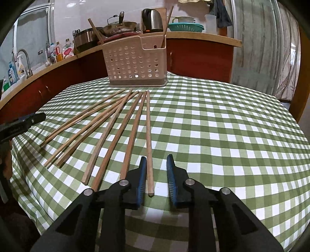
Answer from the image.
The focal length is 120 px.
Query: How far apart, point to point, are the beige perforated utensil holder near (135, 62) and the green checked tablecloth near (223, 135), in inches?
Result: 10.5 in
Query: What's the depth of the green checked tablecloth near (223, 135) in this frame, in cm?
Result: 15.5 cm
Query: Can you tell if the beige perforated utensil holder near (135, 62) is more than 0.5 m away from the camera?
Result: no
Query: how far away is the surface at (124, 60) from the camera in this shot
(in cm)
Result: 27.2 cm
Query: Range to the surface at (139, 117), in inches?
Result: 7.9 in
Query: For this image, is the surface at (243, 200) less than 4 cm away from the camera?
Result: no
